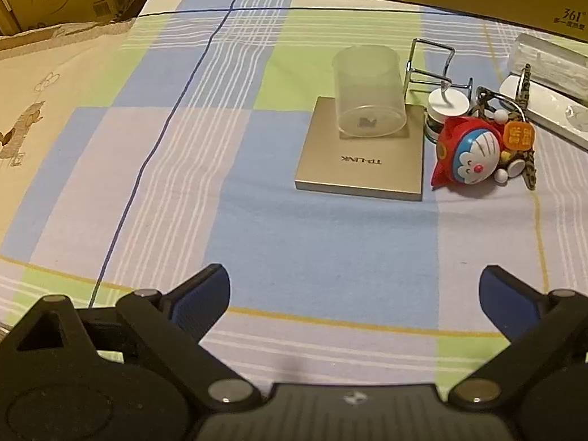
Prompt: Turn the picture a quarter turn clockwise: would the frosted translucent plastic cup be above or below the Doraemon toy? Format: JSON
Response: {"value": "above"}

Prompt: From which side should air be blown at the Doraemon toy to move it away from the photo's middle, left or right? Format: JSON
Response: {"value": "left"}

